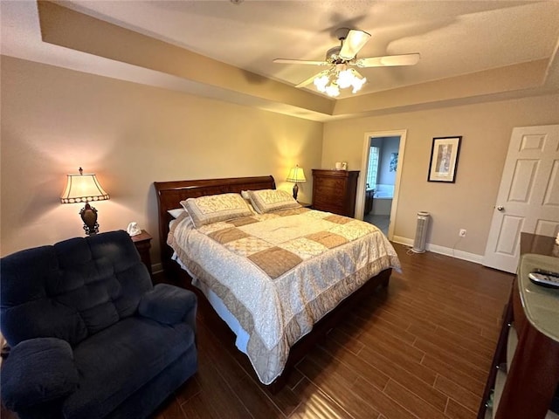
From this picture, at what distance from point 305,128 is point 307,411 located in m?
4.45

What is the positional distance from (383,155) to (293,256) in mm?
6936

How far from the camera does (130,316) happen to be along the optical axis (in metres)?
1.58

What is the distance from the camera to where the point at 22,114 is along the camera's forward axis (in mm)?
2012

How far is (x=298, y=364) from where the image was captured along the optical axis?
1.75 m

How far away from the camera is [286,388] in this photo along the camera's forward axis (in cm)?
157

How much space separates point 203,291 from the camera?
7.06 ft

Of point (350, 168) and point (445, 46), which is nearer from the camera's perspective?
point (445, 46)

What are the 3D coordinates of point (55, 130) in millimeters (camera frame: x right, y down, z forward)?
(-2128, -751, 2174)

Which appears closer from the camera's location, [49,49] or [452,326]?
[49,49]

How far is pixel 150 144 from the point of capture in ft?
9.14

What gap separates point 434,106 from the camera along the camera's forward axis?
352cm

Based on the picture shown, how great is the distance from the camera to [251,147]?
12.6 ft

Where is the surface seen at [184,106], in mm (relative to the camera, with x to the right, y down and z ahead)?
(-1237, -1339, 2986)

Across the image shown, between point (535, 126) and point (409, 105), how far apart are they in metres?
1.52

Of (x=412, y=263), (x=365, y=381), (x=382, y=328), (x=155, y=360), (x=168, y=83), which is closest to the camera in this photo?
(x=155, y=360)

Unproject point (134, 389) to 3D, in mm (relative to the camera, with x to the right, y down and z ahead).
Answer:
(-751, 937, 1188)

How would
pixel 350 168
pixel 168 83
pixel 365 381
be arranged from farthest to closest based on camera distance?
pixel 350 168, pixel 168 83, pixel 365 381

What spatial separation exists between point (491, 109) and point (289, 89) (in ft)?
9.46

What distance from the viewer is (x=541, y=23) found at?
1825 mm

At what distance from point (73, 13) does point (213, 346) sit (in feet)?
9.51

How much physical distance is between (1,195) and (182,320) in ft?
6.69

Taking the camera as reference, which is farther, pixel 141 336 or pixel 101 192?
pixel 101 192
